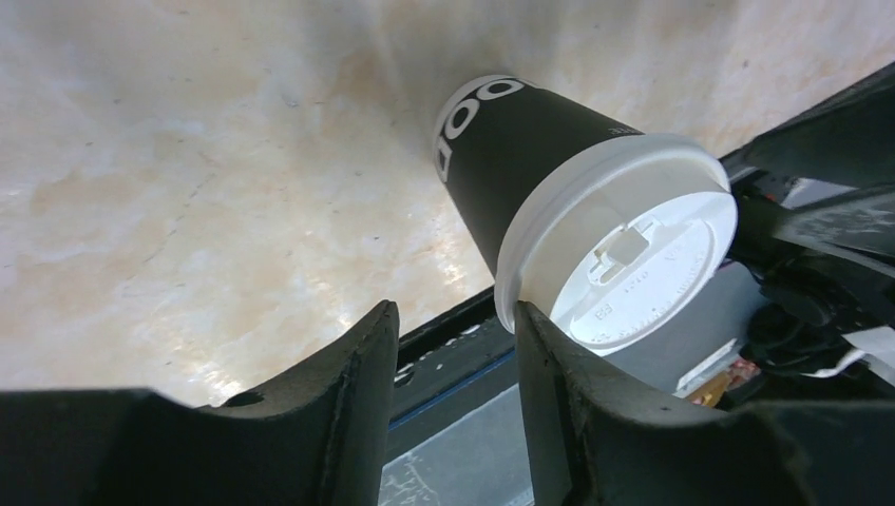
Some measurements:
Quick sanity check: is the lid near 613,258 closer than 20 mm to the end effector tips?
no
